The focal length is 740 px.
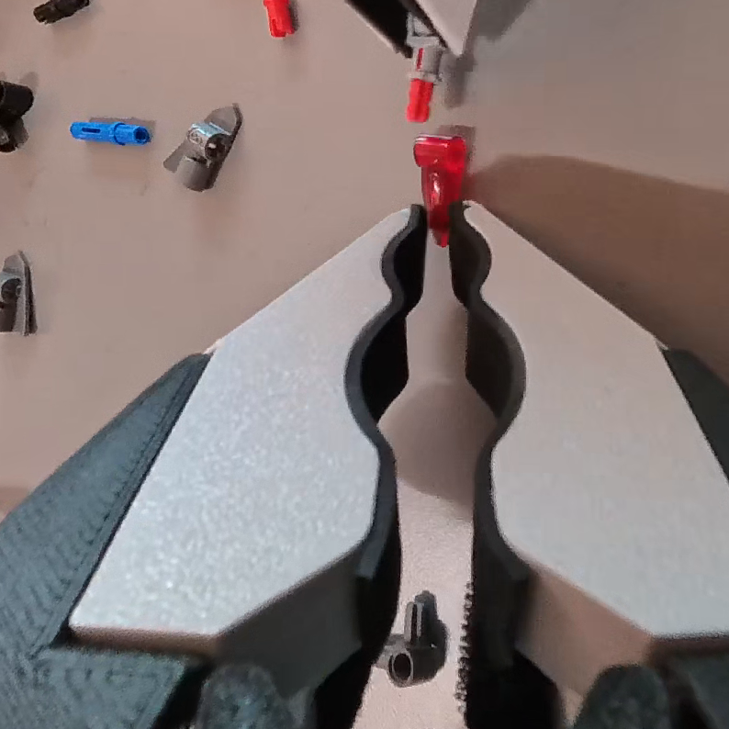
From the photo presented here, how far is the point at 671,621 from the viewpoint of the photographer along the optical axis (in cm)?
6.4

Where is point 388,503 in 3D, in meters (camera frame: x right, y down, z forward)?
(0.003, 0.014, 0.077)

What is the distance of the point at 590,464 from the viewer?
0.079 meters

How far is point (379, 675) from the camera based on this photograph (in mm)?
168

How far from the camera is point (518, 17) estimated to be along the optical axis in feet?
0.461

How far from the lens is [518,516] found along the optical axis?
2.92 inches

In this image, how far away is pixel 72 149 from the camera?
0.207m

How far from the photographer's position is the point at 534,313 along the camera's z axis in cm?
9.9

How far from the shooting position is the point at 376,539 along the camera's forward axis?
0.074 m

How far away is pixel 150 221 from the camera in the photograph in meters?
0.194
